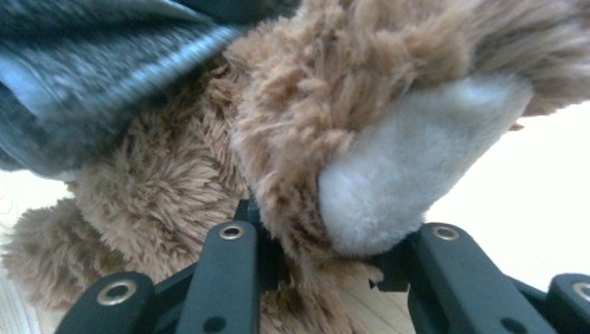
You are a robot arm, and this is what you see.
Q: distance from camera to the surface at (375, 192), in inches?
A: Roughly 2.6 inches
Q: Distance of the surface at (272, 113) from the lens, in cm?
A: Roughly 7.2 centimeters
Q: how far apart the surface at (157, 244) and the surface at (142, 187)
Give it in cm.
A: Roughly 2.0 centimeters
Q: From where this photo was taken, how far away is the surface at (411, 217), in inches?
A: Roughly 2.7 inches
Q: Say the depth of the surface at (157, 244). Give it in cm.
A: Roughly 10.1 centimeters
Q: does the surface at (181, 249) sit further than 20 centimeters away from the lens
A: No
